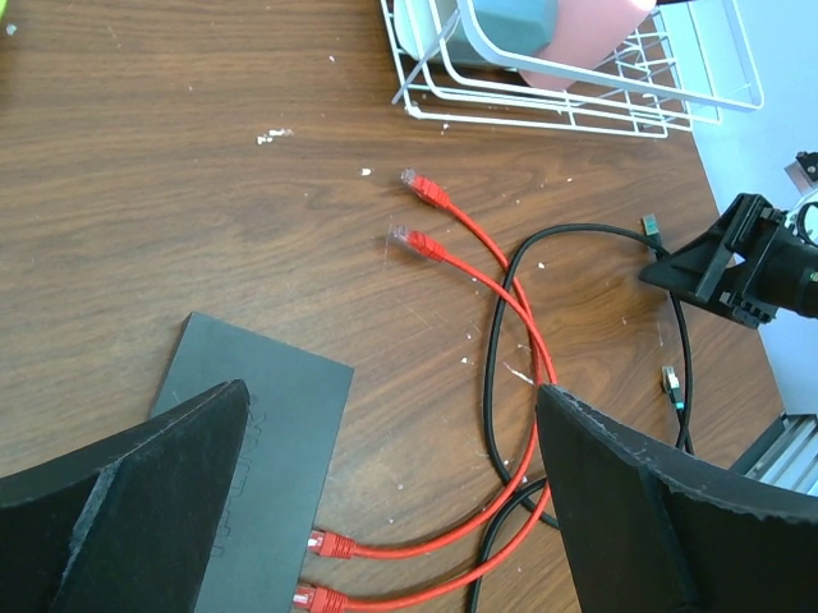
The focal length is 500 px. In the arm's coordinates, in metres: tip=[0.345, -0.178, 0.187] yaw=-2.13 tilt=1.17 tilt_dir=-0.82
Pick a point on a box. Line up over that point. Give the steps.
Box: at (284, 415)
Spot straight below the gripper: (260, 413)
Offset right in the picture ≈ 0.014 m
Offset up in the picture ≈ -0.001 m
Picture right, in the arm's axes = (cos(yaw), sin(yaw)) = (cos(-2.13), sin(-2.13)) = (-0.531, -0.848)
Picture up, in the arm's axes = (-sin(yaw), cos(yaw)) = (0.848, -0.531)
Move = offset right × picture right + offset up × picture up = 0.014 × (-0.531, -0.848) + (-0.001) × (0.848, -0.531) = (-0.008, -0.011) m
New position = tip + move = (0.345, -0.178) + (-0.008, -0.011) = (0.337, -0.189) m
Distance to move = √((-0.008)² + (-0.011)²) = 0.014 m
Lined up before moving (within 0.02 m)? 0.014 < 0.02, so yes
